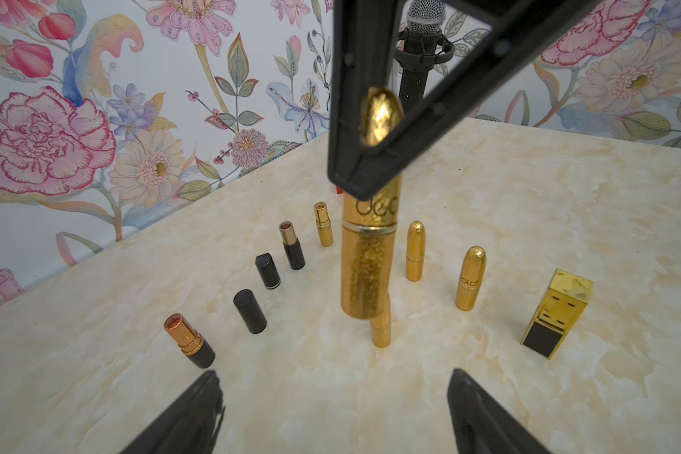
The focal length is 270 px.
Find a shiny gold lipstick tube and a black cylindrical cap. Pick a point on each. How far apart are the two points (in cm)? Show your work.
Shiny gold lipstick tube: pixel (473, 265), depth ≈ 23.9 cm
Black cylindrical cap: pixel (244, 300), depth ≈ 26.8 cm
Difference in the image plane ≈ 21.6 cm
Depth difference = 26.8 - 23.9 = 2.9 cm
Straight-line distance = sqrt(difference in the image plane^2 + depth difference^2) = sqrt(21.6^2 + 2.9^2) = 21.8 cm
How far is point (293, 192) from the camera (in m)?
0.495
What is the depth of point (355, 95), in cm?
7.5
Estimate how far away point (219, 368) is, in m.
0.270
